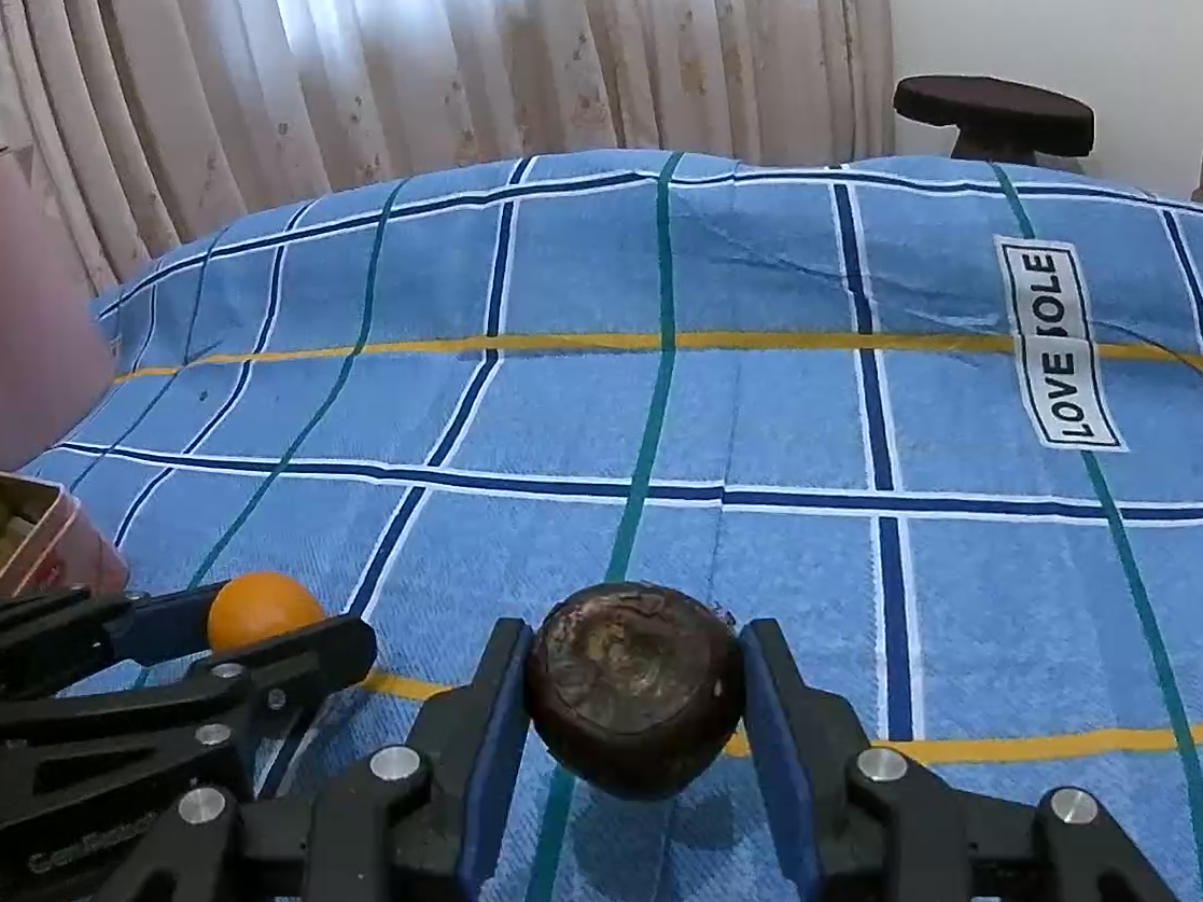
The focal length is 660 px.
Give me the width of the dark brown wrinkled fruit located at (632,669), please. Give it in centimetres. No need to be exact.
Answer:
4 centimetres.
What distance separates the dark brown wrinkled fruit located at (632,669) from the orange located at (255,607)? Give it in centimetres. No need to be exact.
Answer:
11 centimetres.
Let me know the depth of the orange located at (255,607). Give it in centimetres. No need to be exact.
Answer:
15 centimetres.
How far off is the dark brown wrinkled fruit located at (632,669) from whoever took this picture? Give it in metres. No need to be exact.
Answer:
0.11 metres.
